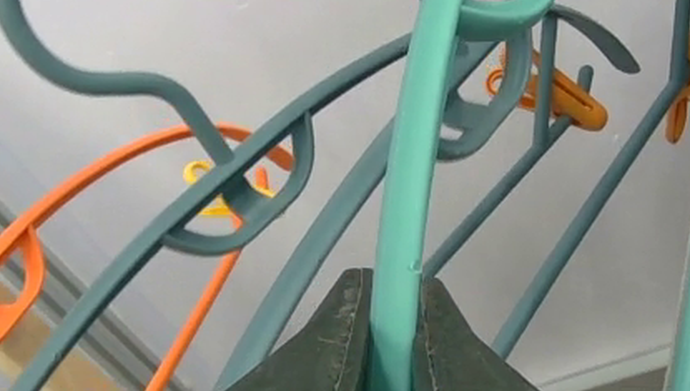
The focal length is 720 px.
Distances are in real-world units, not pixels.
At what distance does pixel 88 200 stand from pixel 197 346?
185 mm

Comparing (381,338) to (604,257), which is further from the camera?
(604,257)

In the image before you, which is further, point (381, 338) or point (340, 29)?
point (340, 29)

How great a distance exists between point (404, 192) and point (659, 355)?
62.6cm

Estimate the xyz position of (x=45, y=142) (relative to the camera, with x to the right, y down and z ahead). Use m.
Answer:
(-0.241, -0.043, 0.599)

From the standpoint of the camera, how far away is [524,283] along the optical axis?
0.638 meters

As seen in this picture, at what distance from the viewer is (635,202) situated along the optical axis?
1.902 ft

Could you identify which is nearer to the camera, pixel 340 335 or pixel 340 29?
pixel 340 335

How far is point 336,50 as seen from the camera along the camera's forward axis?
1.738 ft

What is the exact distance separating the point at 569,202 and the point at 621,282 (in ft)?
0.335

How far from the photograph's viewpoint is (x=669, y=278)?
62.0 cm

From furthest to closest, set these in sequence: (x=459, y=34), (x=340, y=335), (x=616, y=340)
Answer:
(x=616, y=340) → (x=459, y=34) → (x=340, y=335)

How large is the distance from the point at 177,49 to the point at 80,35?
7.1cm

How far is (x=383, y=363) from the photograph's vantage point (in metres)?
0.107

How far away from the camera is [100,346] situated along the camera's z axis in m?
0.678

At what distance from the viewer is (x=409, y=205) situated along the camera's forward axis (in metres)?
0.112

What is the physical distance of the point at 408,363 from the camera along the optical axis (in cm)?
10.7

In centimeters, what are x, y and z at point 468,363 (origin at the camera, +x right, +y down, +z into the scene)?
(1.6, 2.2, 9.3)

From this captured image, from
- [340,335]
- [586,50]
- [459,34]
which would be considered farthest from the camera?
[586,50]

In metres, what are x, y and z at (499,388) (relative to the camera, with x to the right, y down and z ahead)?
(0.019, 0.023, 0.085)

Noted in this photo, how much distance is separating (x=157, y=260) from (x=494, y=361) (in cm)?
59.5

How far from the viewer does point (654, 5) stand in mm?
496

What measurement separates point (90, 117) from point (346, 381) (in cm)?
53.6
